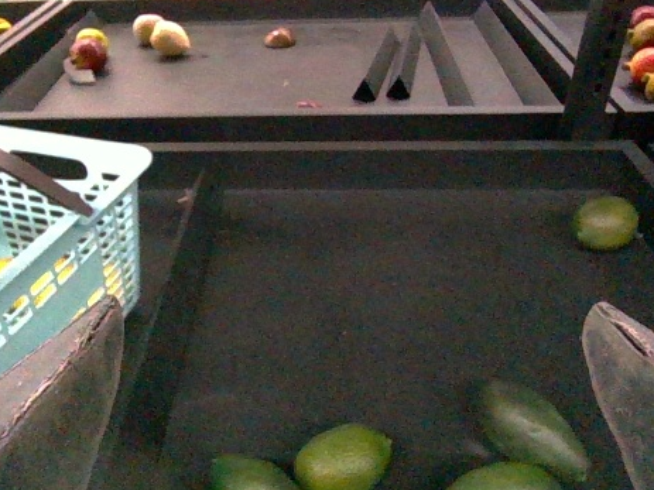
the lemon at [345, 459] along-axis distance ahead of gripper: 8.0 inches
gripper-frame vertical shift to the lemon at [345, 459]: down: 13.2 inches
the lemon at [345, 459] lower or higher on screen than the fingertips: lower
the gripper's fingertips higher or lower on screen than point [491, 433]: higher
